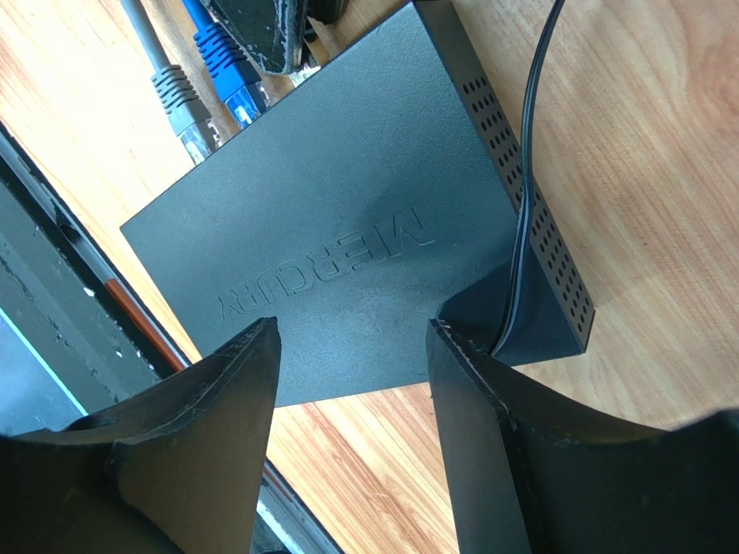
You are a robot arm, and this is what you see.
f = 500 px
Going 5cm along the direction the fingers point: short of the grey plug at 176,95 still? Answer yes or no. Yes
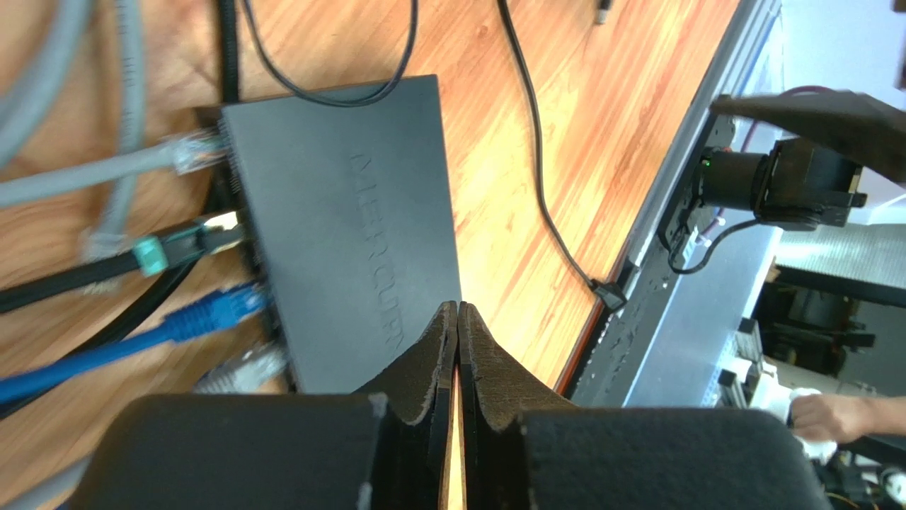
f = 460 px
Going 13cm along the direction the fingers point: short of the switch at 340,212 still? Answer yes or no. No
